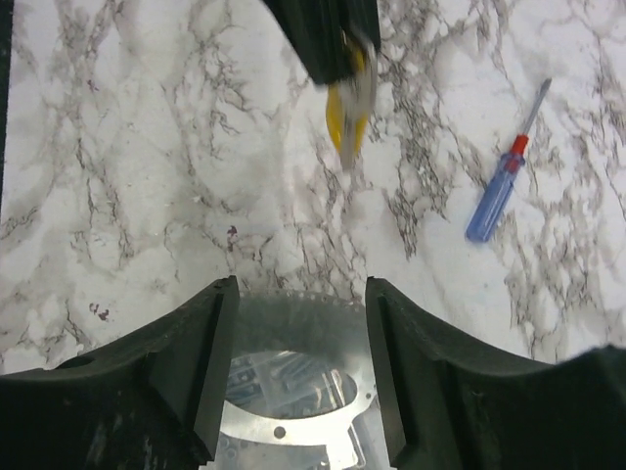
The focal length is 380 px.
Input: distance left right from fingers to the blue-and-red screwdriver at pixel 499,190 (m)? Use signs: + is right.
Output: +0.187
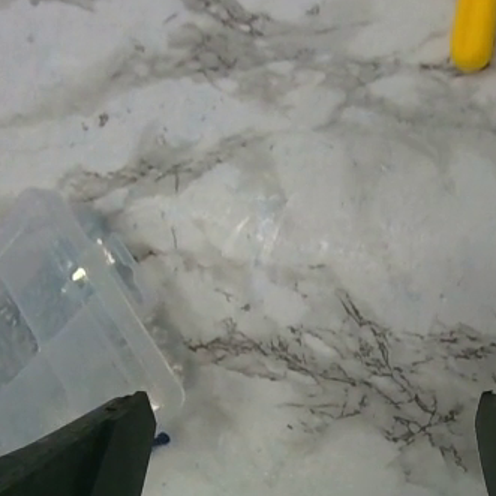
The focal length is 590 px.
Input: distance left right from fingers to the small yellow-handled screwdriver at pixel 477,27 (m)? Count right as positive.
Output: +0.066
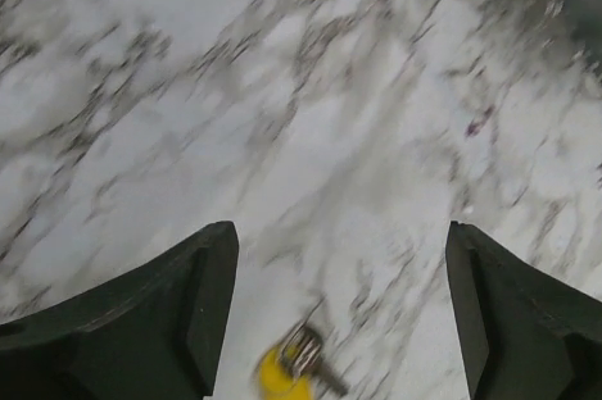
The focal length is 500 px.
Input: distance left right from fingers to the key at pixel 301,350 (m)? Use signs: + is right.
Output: -0.023
